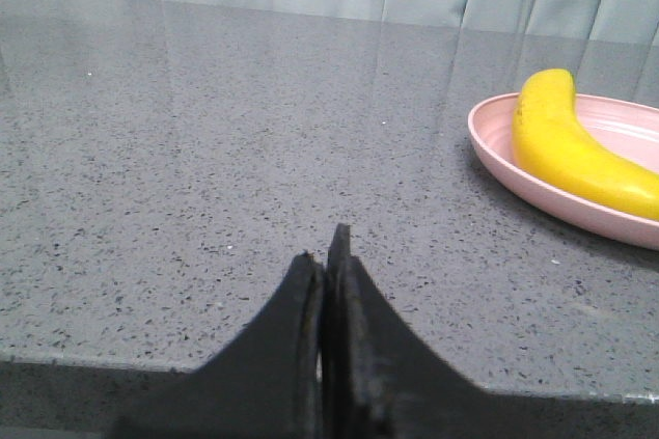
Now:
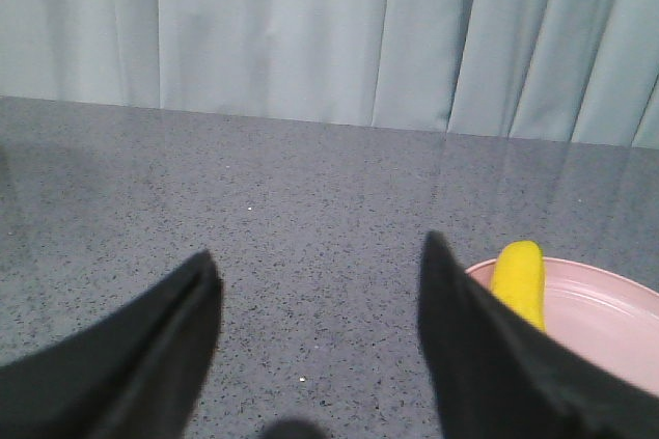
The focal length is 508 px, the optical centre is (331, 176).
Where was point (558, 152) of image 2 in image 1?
[577, 45]
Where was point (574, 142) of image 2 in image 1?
[592, 40]
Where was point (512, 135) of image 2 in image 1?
[528, 31]
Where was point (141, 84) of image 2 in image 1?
out of view
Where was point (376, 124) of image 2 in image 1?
[386, 19]
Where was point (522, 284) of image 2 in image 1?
[553, 93]
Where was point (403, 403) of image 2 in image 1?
[426, 196]
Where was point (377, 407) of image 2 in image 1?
[399, 197]
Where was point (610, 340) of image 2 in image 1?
[643, 163]
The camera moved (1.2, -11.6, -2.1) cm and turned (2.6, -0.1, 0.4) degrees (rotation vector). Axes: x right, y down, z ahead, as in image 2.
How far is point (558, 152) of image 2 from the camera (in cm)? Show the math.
In image 1: (577, 45)
Lens distortion: small
Without the rotation = (577, 45) rotated by (-2.6, 0.1, -0.4) degrees = (575, 68)
Parallax in y = 68 − 152 = -84 px
Pixels from centre = 68 − 176 = -108 px
Depth = (focal length × move down − pixels from centre × move ahead) / parallax = (508 × (-11.6) − (-108) × (-2.1)) / (-84) = (-5892.8 − 226.8) / (-84) = -6119.6 / (-84) = 72.9 cm
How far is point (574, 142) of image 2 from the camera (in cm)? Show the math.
In image 1: (592, 40)
Lens distortion: small
Without the rotation = (592, 40) rotated by (-2.6, 0.1, -0.4) degrees = (589, 63)
Parallax in y = 63 − 142 = -79 px
Pixels from centre = 63 − 176 = -113 px
Depth = (focal length × move down − pixels from centre × move ahead) / parallax = (508 × (-11.6) − (-113) × (-2.1)) / (-79) = (-5892.8 − 237.3) / (-79) = -6130.1 / (-79) = 77.6 cm
